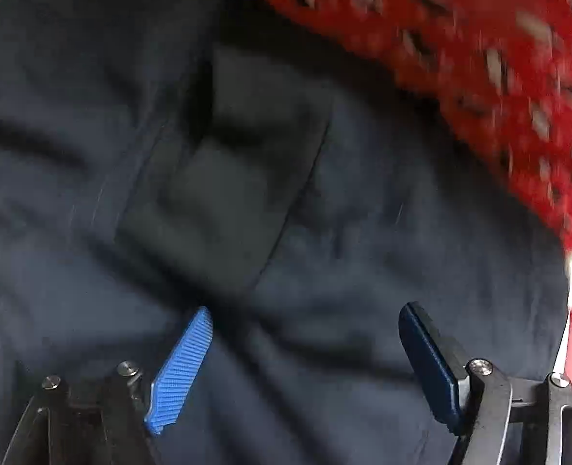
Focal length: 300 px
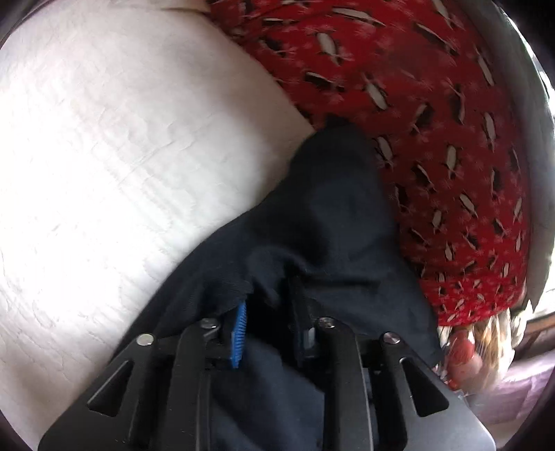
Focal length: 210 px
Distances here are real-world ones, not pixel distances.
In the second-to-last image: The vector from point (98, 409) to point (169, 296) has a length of 2.6 inches.
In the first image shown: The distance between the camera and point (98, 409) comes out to 2.3 inches.
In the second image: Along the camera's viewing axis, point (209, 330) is 3.0 inches out.
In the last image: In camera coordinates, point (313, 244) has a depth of 5.1 inches.
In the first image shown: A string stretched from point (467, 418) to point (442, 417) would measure 0.4 inches.
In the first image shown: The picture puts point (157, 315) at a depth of 4.4 inches.
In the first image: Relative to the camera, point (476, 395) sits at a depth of 2.4 inches.
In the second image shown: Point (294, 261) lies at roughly 5.0 inches from the camera.
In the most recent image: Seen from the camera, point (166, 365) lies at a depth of 2.4 inches.
